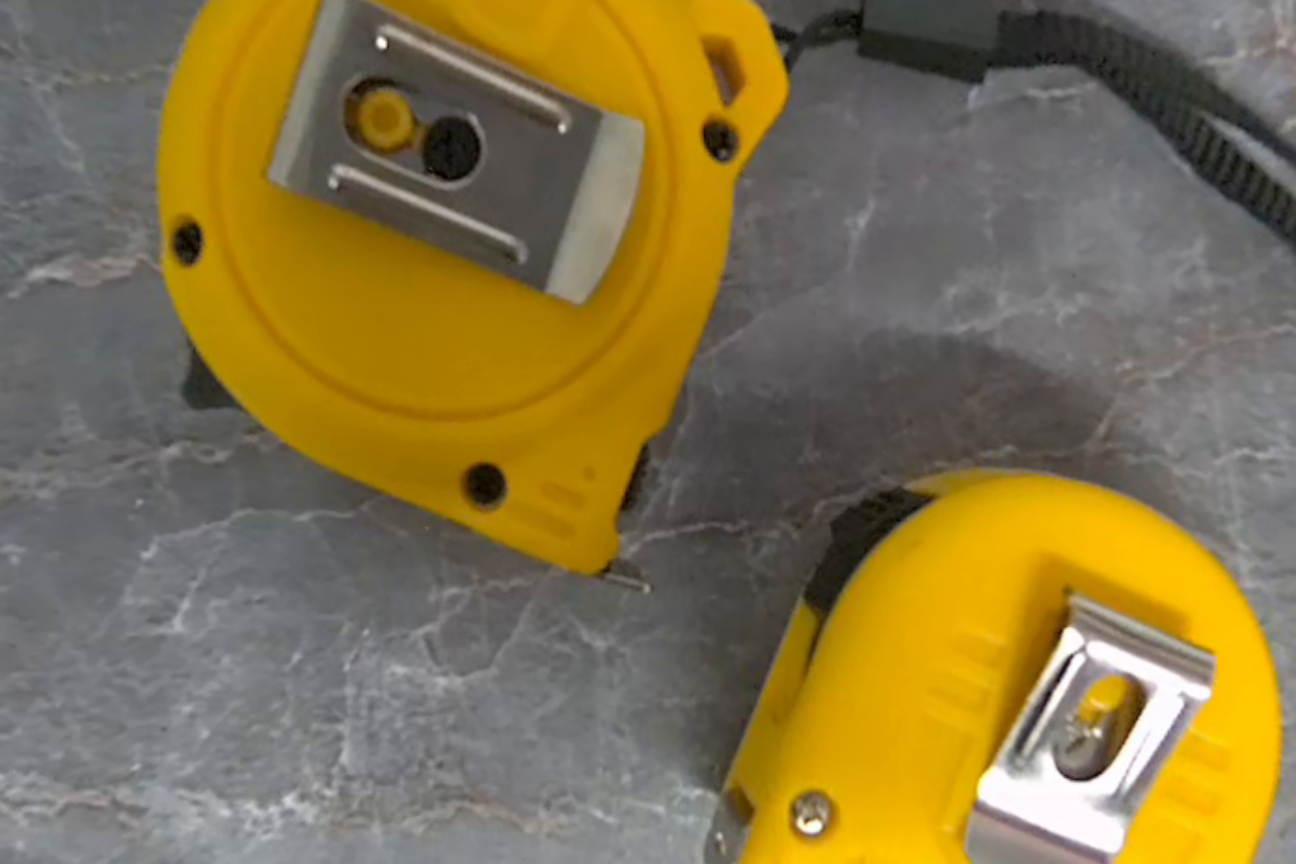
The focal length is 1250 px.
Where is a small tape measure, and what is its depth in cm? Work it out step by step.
Pixel: (459, 135)
Edges: (174, 72), (715, 288)
Apparent size = √((715 − 174)² + (288 − 72)²) = 583 px
Real size ≈ 5.8 cm
Distance = focal length × real size / apparent size = 1250 × 5.8 / 583 = 12.4 cm
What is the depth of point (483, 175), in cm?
12.3
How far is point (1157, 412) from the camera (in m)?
0.163
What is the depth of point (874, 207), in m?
0.157
